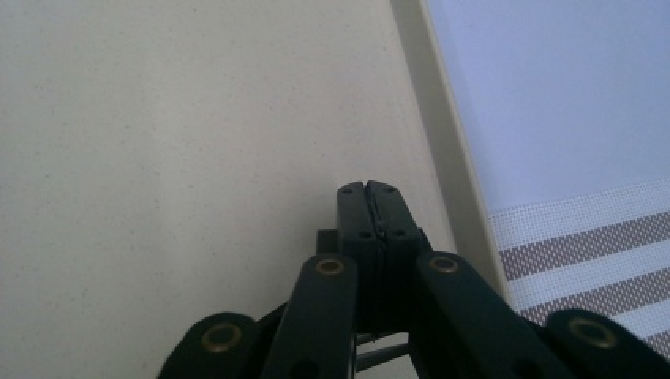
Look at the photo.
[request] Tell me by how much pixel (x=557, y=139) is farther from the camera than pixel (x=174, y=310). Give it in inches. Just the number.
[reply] 2.0
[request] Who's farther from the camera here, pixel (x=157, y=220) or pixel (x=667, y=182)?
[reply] pixel (x=667, y=182)
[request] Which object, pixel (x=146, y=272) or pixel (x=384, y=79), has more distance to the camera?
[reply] pixel (x=384, y=79)
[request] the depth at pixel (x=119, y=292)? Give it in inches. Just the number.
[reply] 4.0
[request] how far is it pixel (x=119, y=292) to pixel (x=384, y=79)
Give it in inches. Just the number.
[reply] 4.6
